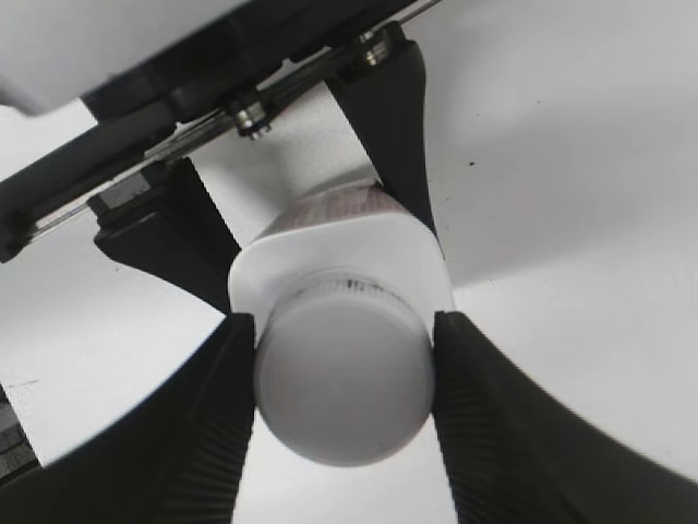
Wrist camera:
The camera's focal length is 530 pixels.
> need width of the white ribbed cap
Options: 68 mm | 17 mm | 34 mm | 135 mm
34 mm
